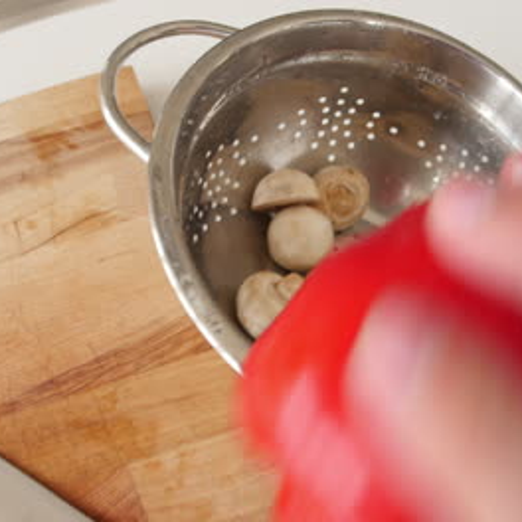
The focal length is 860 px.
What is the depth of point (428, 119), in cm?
55.0
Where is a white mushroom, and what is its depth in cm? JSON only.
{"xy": [285, 190], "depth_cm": 53.1}
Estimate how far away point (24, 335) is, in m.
0.54
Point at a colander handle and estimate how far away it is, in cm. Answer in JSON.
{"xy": [119, 60], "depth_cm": 47.8}
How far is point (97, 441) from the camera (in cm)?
50.9
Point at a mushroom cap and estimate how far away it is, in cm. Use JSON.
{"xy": [299, 238], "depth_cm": 52.5}
